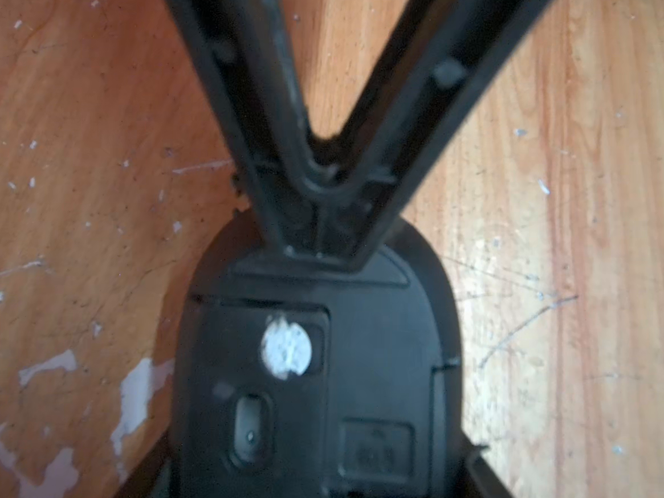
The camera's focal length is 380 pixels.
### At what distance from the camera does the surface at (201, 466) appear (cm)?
7.4cm.

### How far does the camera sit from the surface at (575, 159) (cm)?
13.0cm.

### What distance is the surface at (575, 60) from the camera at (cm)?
14.0cm.

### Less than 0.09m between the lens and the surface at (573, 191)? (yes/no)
No.

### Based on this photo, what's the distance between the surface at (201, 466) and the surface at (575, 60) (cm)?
16.6cm.

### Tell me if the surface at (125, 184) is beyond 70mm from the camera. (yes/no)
Yes.

